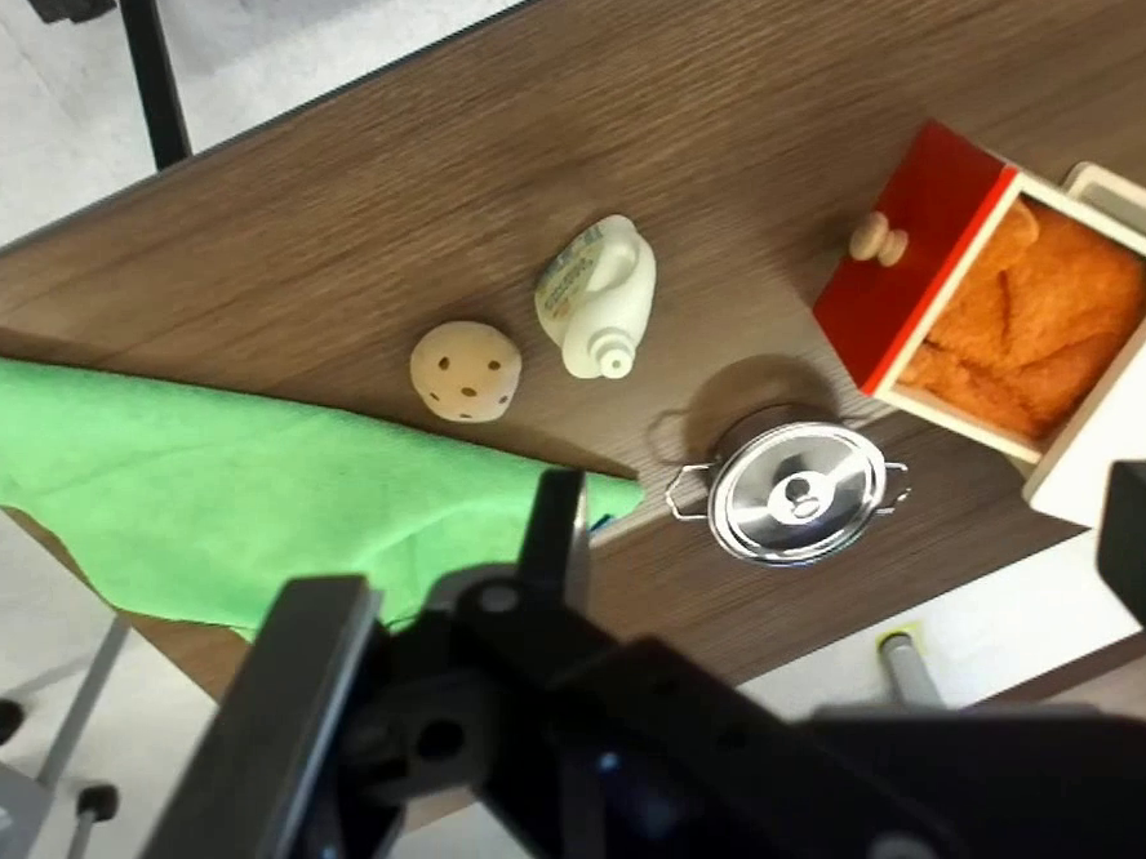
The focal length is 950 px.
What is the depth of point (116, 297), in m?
0.42
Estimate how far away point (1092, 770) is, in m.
0.09
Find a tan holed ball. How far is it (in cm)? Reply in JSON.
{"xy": [466, 372], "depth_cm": 44.0}
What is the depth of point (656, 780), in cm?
8.4
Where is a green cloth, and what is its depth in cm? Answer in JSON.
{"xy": [251, 484], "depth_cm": 47.3}
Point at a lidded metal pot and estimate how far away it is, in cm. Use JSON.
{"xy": [800, 495], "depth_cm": 52.1}
